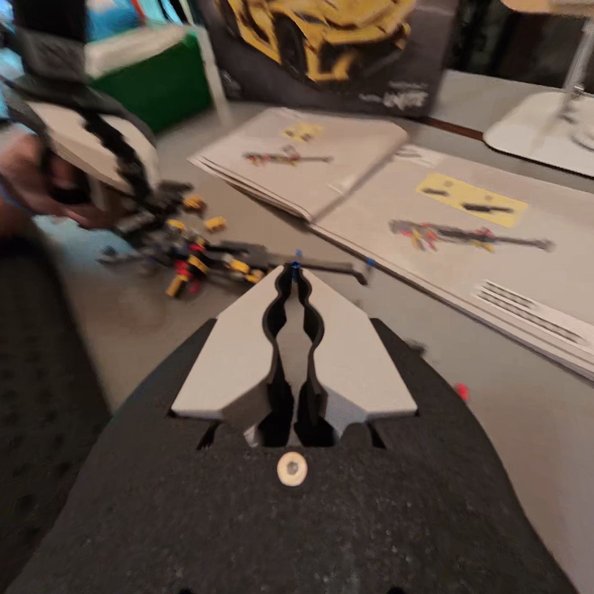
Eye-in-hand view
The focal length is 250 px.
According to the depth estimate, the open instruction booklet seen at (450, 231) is 24.6 cm from the camera.
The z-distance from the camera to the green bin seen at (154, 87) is 41.2 cm.
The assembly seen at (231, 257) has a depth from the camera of 22.8 cm.
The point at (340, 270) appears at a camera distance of 20.7 cm.
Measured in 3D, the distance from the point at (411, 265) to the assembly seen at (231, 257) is 16.6 cm.
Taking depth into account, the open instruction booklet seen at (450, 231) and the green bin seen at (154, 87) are 50.7 cm apart.
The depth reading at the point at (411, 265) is 23.2 cm.
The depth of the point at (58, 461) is 16.6 cm.
